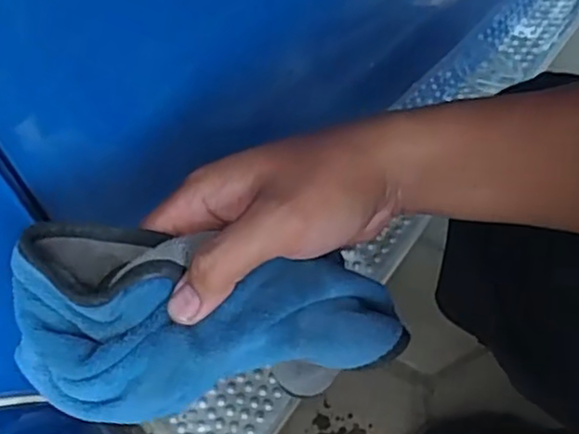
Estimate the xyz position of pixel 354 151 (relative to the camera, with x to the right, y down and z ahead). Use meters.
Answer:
(0.033, -0.032, 0.339)

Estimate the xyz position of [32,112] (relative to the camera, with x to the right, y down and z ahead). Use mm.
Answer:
(-136, -55, 363)

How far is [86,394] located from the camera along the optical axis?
0.322 m

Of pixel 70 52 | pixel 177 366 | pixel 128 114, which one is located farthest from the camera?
pixel 128 114

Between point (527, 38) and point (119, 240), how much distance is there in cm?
81.6

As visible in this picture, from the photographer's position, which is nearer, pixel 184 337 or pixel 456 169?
pixel 184 337

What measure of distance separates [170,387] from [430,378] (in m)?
0.669

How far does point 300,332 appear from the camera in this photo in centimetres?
33.0

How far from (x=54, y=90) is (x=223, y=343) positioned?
166 millimetres

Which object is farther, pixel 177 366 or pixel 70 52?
pixel 70 52

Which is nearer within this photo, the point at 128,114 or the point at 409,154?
the point at 409,154

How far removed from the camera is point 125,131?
423 millimetres

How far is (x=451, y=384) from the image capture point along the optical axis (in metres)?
0.924

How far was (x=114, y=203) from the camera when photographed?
445 mm

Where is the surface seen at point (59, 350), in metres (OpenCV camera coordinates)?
(-0.110, 0.064, 0.320)

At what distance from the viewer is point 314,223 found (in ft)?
1.058

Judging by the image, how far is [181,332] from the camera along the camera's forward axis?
0.325 meters

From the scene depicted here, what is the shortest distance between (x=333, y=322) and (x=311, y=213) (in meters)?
0.060

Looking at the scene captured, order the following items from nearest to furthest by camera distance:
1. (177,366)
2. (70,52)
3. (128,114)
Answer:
(177,366) < (70,52) < (128,114)

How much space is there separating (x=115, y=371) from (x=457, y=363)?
2.280ft

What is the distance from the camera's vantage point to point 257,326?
32.6 centimetres

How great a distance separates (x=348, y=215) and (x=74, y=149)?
0.573 feet

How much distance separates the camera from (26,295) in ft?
1.081
